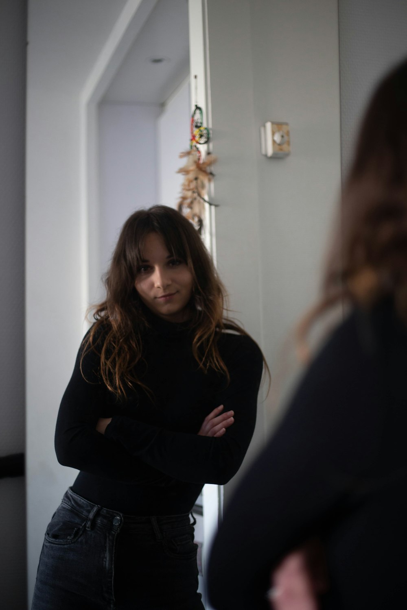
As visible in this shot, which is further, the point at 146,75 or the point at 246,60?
the point at 146,75

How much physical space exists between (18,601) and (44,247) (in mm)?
1612

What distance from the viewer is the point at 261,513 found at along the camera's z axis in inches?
21.7

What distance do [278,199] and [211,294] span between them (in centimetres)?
45

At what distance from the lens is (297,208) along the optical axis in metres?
1.84

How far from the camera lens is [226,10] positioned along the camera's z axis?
1.75 metres

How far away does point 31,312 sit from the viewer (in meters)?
2.60

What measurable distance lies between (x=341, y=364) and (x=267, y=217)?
133cm

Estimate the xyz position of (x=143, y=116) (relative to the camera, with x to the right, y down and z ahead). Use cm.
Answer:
(-35, -112, 328)

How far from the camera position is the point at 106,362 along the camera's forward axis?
147 cm

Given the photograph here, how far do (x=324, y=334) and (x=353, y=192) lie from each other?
1.31 metres

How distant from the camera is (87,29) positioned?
99.6 inches

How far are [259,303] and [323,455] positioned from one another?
1.28m

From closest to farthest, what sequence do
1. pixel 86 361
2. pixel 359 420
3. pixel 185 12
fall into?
1. pixel 359 420
2. pixel 86 361
3. pixel 185 12

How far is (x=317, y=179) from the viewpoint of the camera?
1.86 meters

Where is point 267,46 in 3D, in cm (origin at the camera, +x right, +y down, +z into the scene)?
(21, -85, 181)

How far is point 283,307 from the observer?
1.81m

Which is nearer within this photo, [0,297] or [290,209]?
[290,209]

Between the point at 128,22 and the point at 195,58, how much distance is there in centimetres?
67

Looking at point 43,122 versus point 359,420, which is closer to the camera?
point 359,420

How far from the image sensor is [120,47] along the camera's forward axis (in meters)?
2.45

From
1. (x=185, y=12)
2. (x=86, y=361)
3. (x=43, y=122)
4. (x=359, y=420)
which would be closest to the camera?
(x=359, y=420)

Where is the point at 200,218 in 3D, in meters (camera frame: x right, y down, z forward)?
(-0.01, -0.28, 1.80)
